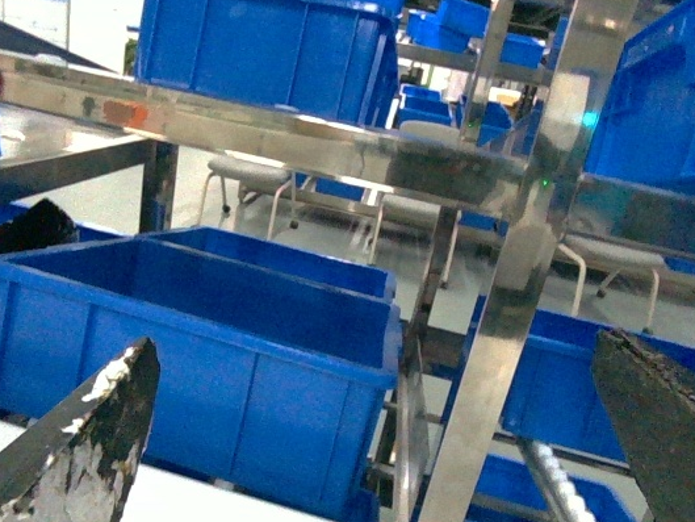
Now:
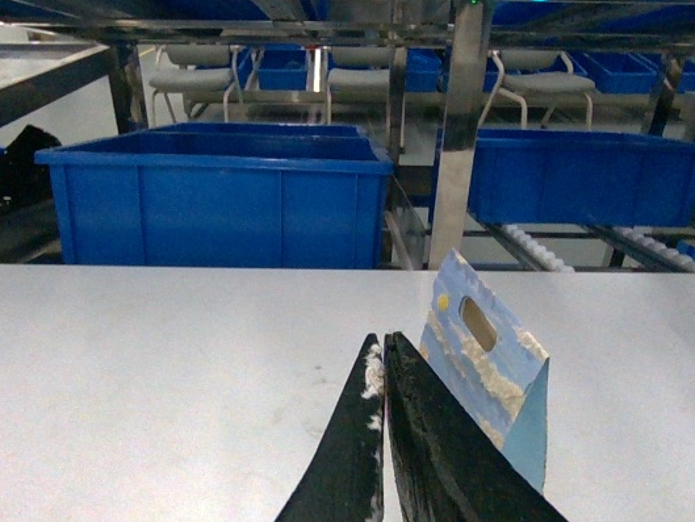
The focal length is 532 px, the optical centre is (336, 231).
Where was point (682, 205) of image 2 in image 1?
out of view
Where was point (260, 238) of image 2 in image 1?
[214, 426]
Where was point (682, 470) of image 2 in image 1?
out of view
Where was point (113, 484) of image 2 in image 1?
out of view
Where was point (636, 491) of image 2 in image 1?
out of view
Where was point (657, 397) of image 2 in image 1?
out of view
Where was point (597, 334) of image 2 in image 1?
out of view
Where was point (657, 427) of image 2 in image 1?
out of view
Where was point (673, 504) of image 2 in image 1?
out of view
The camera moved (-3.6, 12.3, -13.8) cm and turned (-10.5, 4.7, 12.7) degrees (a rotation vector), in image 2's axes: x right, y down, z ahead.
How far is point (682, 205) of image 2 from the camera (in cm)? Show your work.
In image 1: out of view, so can't triangulate
Depth ≈ 106.2 cm
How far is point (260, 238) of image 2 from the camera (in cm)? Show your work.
In image 1: (214, 426)
Lens distortion: small
With the camera's turn undone = (214, 426) rotated by (10.5, -4.7, -12.7) degrees = (209, 350)
Disparity in y = 350 − 238 = 112 px
Pixels from centre = 350 − 231 = 119 px
Depth = (focal length × move down − pixels from centre × move ahead) / disparity = (532 × 12.3 − 119 × (-13.8)) / 112 = (6543.6 − (-1642.2)) / 112 = 8185.8 / 112 = 73.1 cm
